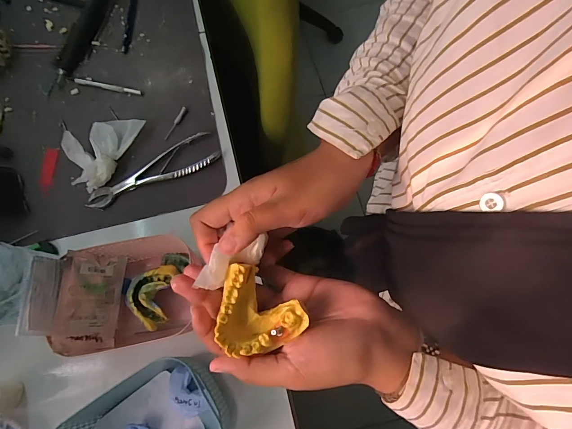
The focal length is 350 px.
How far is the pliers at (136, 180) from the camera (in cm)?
50.8
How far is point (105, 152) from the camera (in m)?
0.499
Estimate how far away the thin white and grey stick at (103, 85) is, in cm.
56.0
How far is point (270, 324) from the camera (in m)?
0.226
